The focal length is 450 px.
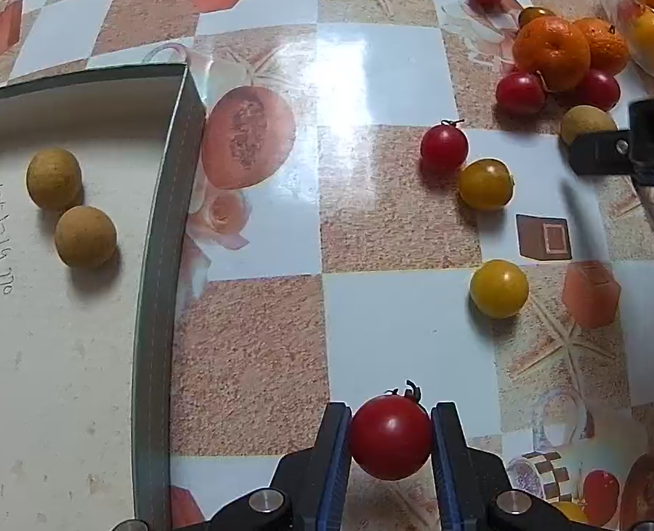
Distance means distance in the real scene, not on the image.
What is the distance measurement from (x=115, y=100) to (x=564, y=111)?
21.0 centimetres

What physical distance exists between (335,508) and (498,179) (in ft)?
0.430

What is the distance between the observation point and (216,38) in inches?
7.99

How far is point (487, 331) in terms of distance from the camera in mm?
161

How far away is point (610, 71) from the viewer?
18.3cm

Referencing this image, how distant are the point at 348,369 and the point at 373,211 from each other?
0.202ft

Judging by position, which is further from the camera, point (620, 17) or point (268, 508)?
point (620, 17)

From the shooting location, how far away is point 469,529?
6.3cm

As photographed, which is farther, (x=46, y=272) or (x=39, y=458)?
(x=46, y=272)

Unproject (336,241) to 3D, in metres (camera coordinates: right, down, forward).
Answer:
(0.003, -0.009, 0.171)

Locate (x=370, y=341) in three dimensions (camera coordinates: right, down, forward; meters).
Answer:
(0.016, 0.028, 0.160)

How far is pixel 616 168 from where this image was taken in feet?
0.472

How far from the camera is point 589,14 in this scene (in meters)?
0.217

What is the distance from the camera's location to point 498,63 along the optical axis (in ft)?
0.654

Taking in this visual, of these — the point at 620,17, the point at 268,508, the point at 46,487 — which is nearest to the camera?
the point at 268,508

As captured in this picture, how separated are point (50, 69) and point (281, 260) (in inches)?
7.27

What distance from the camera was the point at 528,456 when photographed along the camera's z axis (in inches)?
5.77

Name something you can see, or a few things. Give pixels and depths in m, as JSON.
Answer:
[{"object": "cream tray", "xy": [17, 386], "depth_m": 0.149}, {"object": "red cherry tomato", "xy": [391, 435], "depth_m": 0.100}]
